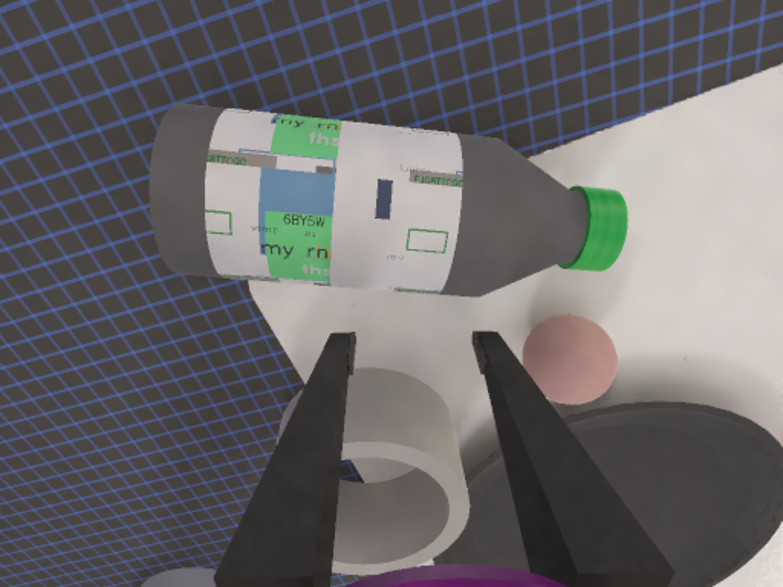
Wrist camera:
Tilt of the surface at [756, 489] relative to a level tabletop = 24 deg
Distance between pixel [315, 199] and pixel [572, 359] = 12.3cm
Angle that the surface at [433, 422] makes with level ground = 90 deg
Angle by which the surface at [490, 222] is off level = 18 deg
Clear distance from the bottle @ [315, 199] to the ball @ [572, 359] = 3.0cm
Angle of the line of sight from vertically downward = 29 deg
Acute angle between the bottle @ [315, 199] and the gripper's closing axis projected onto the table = 6 deg
